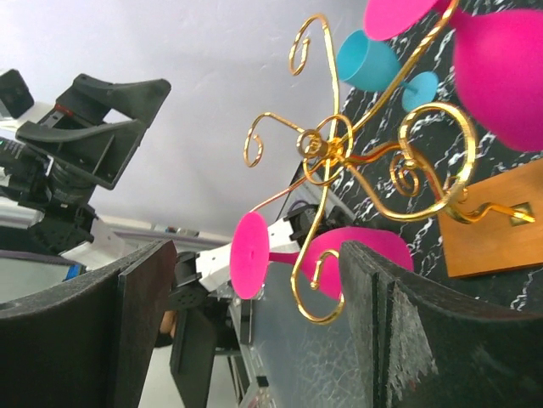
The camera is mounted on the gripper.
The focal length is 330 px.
Would you say the surface at column 4, row 283 or the surface at column 64, row 117 is farther from the camera? Reply in plain English. The surface at column 4, row 283 is the more distant one.
From where the camera sits, does the surface at column 329, row 261 lie nearer than the surface at column 484, row 308? No.
depth from camera for the surface at column 302, row 373
[cm] Reply in plain English. Around 74.3 centimetres.
Guess how far the surface at column 529, row 16 is from the lens. [cm] Reply in plain English. It's 20.9 centimetres away.
Measure the surface at column 302, row 373 to the surface at column 4, row 283, straight line. [cm] Reply in plain English. Best guess: 317.2 centimetres.
